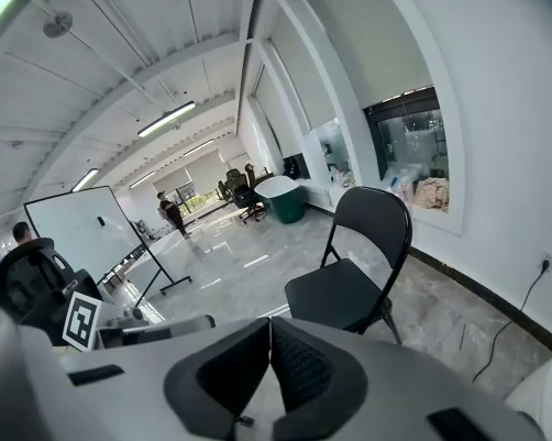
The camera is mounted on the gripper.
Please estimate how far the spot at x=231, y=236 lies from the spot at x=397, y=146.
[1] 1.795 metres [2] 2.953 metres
2
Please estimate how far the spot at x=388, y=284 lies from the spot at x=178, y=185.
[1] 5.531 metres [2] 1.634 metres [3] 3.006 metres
1
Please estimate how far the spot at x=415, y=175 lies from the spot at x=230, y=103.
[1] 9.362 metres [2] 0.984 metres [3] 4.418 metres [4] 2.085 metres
3
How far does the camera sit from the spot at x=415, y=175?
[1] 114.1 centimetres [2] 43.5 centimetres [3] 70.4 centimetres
1
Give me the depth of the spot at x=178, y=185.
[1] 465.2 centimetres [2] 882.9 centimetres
1
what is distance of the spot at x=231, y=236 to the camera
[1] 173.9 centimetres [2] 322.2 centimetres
2
